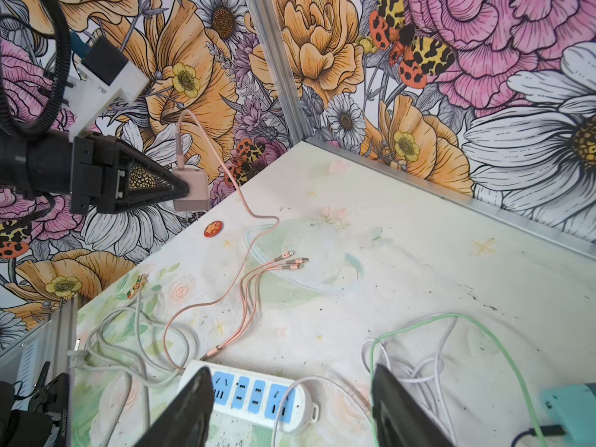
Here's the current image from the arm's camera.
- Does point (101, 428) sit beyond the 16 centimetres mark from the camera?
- Yes
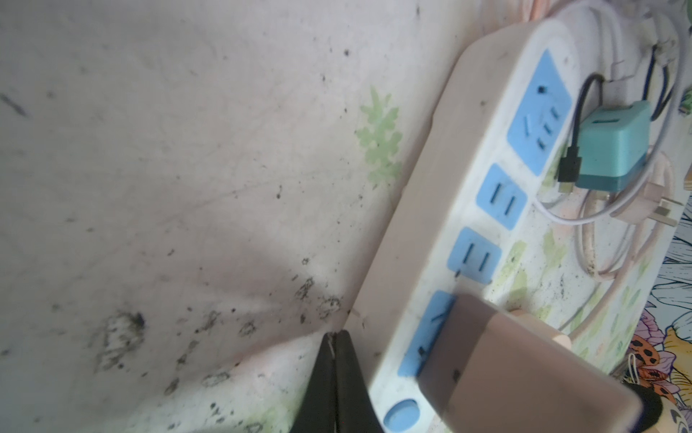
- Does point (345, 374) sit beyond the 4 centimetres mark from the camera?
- Yes
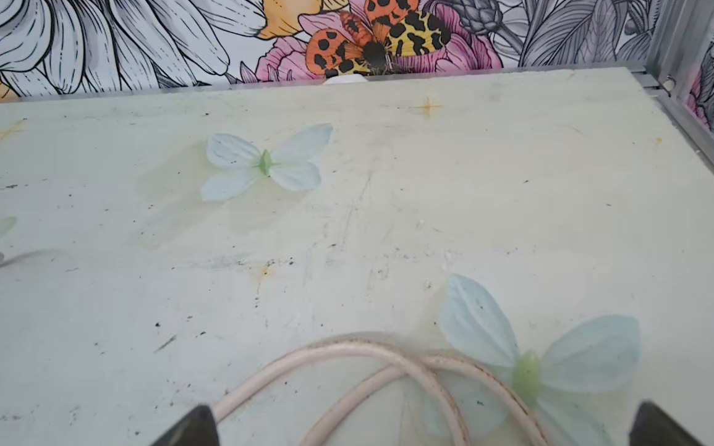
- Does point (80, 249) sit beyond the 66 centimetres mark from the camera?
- No
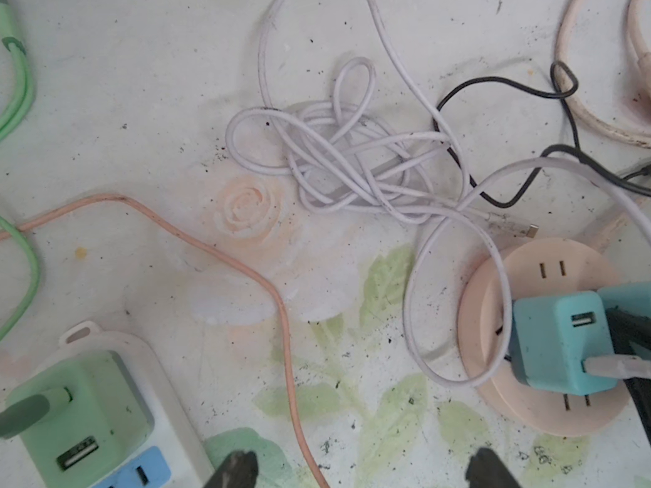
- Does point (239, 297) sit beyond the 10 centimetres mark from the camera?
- Yes
